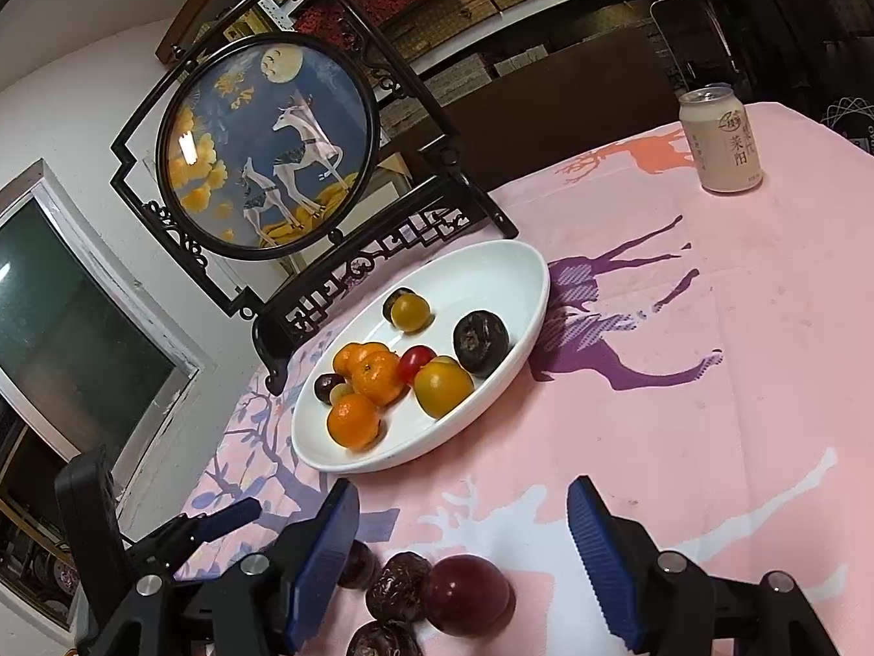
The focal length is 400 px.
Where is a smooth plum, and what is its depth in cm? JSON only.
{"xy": [467, 594], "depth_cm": 15.3}
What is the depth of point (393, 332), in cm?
40.6
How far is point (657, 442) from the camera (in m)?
0.179
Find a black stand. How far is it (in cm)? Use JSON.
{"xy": [271, 147], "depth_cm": 38.7}
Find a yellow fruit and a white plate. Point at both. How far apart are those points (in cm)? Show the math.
Yellow fruit: pixel (444, 386), depth ≈ 24.1 cm
White plate: pixel (511, 264), depth ≈ 33.3 cm
Gap across the image ≈ 11.6 cm
Depth gap = 33.3 - 24.1 = 9.2 cm
Straight-line distance = √(gap across the image² + depth gap²) = √(11.6² + 9.2²) = 14.8 cm
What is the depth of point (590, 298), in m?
0.278
